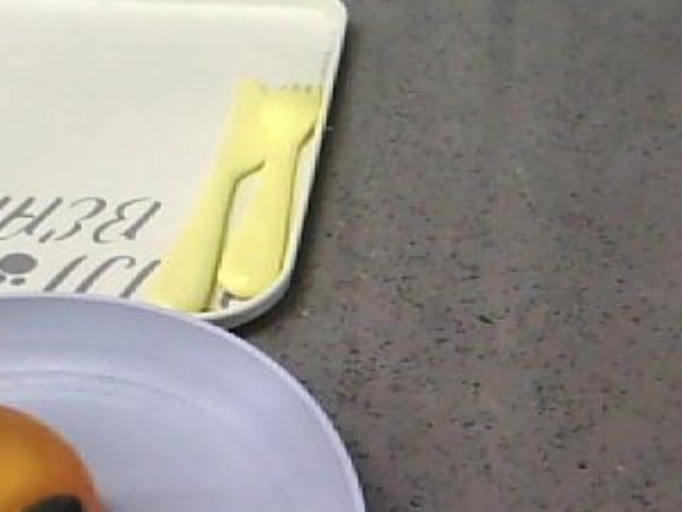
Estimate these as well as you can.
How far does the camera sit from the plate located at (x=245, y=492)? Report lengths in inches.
The camera is 13.2 in from the plate located at (x=245, y=492).
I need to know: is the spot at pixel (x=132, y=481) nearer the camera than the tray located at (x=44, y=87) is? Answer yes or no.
yes
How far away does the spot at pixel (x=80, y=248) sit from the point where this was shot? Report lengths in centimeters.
Close to 44.1 cm.
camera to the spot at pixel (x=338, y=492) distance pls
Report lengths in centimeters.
Somewhere near 30.8 cm.
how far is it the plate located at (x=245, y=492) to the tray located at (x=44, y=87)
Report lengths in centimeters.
It comes to 27.5 cm.
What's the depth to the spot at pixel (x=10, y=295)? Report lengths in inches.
It's about 14.7 in away.
